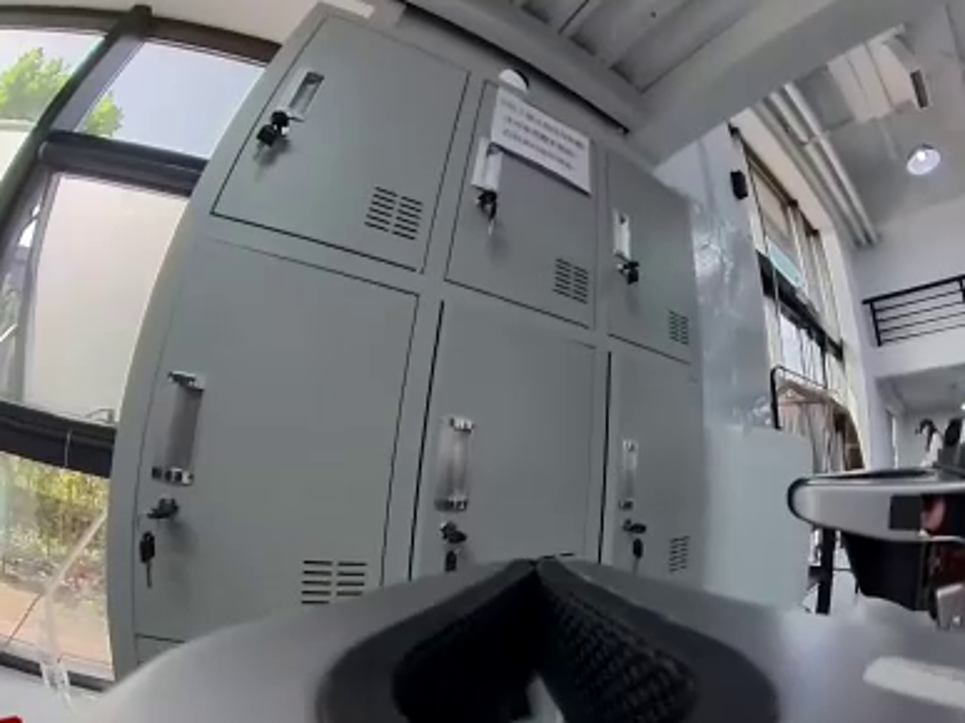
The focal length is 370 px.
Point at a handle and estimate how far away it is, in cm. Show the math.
Pixel: (457, 427)
Edge pixels: (450, 510), (456, 418)
Size in the image = √((456 - 450)² + (510 - 418)²) = 92 px
Actual size ≈ 10.9 cm
Distance = focal length × actual size / size in the image = 370 × 10.9 / 92 = 43.8 cm
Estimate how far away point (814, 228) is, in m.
5.21
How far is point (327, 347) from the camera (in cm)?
38.0
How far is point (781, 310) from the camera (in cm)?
337.7
